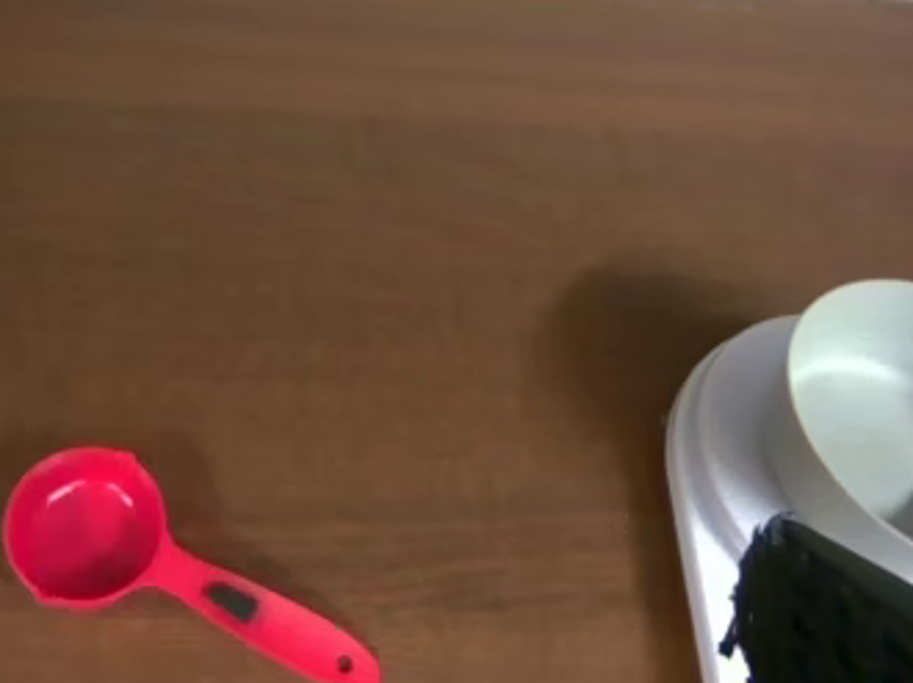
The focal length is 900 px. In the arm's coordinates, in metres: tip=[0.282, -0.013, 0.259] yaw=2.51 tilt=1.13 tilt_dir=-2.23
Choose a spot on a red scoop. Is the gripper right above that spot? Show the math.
Red scoop: pixel (92, 548)
Where the gripper would land: below the picture
Error right in the picture ~ -0.077 m
Error up in the picture ~ 0.091 m
Picture right, in the arm's axes = (cos(yaw), sin(yaw)) = (cos(2.51), sin(2.51)) = (-0.807, 0.590)
Picture up, in the arm's axes = (-sin(yaw), cos(yaw)) = (-0.590, -0.807)
Move = error right * picture right + error up * picture up = -0.077 * (-0.807, 0.590) + 0.091 * (-0.590, -0.807) = (0.008, -0.119) m
New position = tip + move = (0.282, -0.013) + (0.008, -0.119) = (0.290, -0.132) m
Length of the move = sqrt(0.008**2 + (-0.119)**2) = 0.119 m
Lined up (within 0.02 m)? 0.119 >= 0.02, so no
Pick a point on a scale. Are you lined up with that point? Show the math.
Scale: pixel (717, 474)
Where the gripper would land: below the picture
Error right in the picture ~ 0.169 m
Error up in the picture ~ 0.120 m
Picture right, in the arm's axes = (cos(yaw), sin(yaw)) = (cos(2.51), sin(2.51)) = (-0.807, 0.590)
Picture up, in the arm's axes = (-sin(yaw), cos(yaw)) = (-0.590, -0.807)
Move = error right * picture right + error up * picture up = 0.169 * (-0.807, 0.590) + 0.120 * (-0.590, -0.807) = (-0.207, 0.003) m
New position = tip + move = (0.282, -0.013) + (-0.207, 0.003) = (0.075, -0.010) m
Length of the move = sqrt((-0.207)**2 + 0.003**2) = 0.207 m
Lined up (within 0.02 m)? 0.207 >= 0.02, so no
